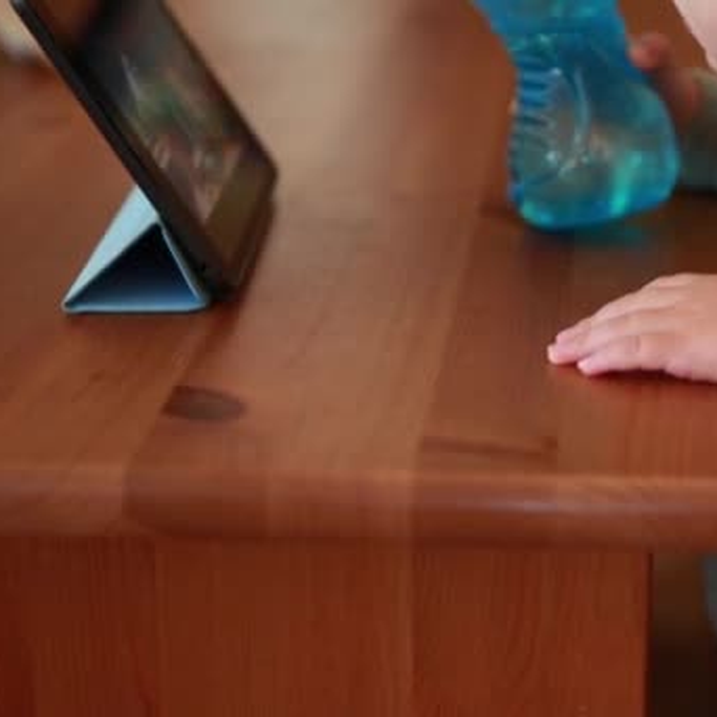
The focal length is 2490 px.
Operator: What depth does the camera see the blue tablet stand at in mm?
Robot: Estimated at 1193mm.
